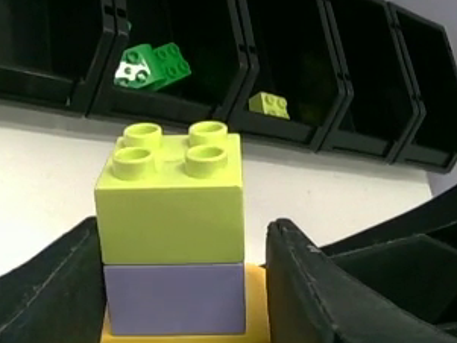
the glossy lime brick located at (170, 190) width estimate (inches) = 1.2
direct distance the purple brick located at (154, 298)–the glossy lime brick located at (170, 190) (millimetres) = 27
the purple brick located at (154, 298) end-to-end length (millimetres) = 31
